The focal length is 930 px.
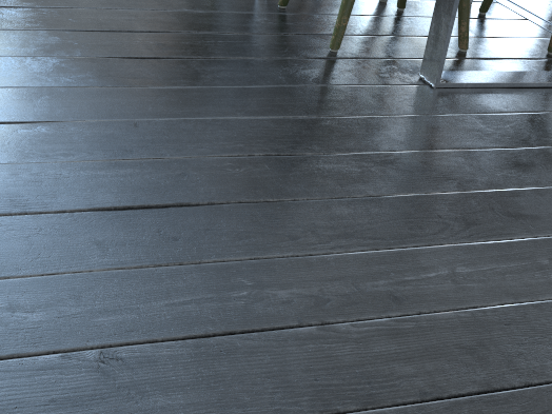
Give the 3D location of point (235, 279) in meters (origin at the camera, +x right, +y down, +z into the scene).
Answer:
(-0.06, 0.11, 1.39)

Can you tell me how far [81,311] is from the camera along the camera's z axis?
127 centimetres

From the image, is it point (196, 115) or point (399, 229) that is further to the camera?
point (196, 115)

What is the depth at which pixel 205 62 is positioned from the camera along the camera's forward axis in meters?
2.18

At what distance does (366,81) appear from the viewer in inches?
87.4

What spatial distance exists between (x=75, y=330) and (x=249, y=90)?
955 millimetres

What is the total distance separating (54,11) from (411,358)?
1.48m

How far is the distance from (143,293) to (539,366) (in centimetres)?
56

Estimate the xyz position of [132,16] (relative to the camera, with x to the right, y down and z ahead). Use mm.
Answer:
(-377, -499, 2395)

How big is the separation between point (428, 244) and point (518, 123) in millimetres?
675

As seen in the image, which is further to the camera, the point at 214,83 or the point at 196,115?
the point at 214,83

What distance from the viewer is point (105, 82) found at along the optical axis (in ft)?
6.51

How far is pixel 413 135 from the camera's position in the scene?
197 cm

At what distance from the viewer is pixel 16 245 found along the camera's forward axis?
1.38m

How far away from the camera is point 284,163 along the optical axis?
5.76ft

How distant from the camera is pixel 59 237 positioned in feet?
4.65

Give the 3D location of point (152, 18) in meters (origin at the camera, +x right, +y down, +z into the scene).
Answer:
(-0.33, -0.50, 2.40)

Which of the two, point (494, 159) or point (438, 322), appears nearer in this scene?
point (438, 322)

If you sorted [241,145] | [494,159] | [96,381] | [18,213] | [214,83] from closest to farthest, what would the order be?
[96,381] → [18,213] → [241,145] → [494,159] → [214,83]

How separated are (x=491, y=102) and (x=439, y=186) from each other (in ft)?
1.74

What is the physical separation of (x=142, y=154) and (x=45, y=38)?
0.62 meters

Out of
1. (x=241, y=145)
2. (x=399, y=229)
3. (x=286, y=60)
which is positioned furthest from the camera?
(x=286, y=60)

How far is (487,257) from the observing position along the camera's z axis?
156cm
